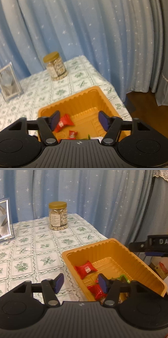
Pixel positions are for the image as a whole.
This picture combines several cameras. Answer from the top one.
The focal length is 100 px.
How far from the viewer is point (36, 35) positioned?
1.947 feet

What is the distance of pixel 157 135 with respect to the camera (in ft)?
0.167

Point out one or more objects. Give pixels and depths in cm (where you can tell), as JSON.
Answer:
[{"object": "tray", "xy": [79, 100], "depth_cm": 31.1}, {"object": "green packet", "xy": [88, 136]}, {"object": "red packets", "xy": [62, 122], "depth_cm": 28.1}]

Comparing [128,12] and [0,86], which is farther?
[128,12]

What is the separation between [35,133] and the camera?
11.04 inches

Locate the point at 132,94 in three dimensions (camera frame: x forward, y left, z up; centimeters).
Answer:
(126.4, -68.2, -13.3)

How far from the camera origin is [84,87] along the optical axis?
1.368 ft

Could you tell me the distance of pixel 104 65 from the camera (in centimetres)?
93.0

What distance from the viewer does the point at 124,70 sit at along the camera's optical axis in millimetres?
917

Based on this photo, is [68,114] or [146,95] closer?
[68,114]

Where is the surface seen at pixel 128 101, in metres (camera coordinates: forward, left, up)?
(1.190, -0.589, -0.226)

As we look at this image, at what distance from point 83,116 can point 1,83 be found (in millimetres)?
573

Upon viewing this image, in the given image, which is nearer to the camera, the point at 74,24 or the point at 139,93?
the point at 74,24

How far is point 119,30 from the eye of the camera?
0.670 meters

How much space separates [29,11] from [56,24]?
0.791 ft

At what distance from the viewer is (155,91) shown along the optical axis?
1088 millimetres

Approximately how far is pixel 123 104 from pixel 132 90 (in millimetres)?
1107

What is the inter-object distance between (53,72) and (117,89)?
0.796m
